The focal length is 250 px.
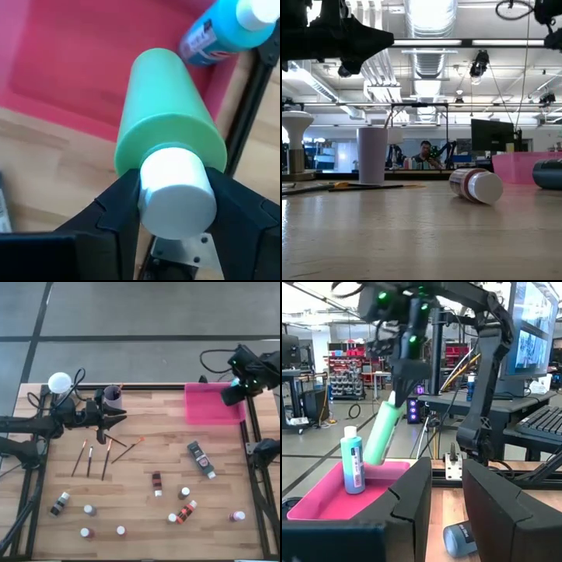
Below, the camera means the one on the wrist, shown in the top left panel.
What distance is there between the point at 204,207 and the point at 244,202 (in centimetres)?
1.5

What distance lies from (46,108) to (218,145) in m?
0.268

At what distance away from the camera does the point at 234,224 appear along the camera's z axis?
71 mm

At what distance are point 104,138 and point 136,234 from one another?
0.822 feet

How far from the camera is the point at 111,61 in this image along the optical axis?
31.7 cm

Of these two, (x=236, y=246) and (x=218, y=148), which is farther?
(x=218, y=148)

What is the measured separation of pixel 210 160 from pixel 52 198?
28.4cm

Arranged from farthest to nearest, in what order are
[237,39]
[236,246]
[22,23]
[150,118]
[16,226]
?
[16,226], [22,23], [237,39], [150,118], [236,246]

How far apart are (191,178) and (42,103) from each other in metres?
0.281

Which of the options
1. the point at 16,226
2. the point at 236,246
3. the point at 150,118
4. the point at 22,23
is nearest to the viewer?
the point at 236,246

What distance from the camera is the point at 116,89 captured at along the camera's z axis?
0.322m

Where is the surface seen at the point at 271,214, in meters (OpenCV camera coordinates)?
(0.034, 0.019, 0.063)

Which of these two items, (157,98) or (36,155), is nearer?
(157,98)

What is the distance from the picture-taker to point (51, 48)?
1.017ft

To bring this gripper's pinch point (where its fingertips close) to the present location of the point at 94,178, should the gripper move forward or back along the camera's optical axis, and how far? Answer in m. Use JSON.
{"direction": "forward", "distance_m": 0.230}

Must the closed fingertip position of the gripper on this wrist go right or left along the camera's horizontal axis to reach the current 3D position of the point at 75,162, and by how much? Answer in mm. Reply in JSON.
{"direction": "left", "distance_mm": 100}

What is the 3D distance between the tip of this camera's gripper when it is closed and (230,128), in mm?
260

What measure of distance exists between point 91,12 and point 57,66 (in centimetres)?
7.7

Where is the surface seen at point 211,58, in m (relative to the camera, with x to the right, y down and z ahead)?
(0.072, -0.083, 0.252)

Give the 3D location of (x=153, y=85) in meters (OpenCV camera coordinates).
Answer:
(0.007, -0.028, 0.129)

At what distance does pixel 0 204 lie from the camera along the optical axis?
0.980 feet

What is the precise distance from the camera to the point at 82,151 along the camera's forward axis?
33.2 cm

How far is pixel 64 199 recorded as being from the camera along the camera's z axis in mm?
340

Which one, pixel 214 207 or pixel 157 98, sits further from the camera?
pixel 157 98

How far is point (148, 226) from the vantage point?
86 mm

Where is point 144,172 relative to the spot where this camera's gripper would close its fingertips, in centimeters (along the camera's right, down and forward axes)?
(-1.5, -0.6, -1.6)

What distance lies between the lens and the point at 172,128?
0.098 metres
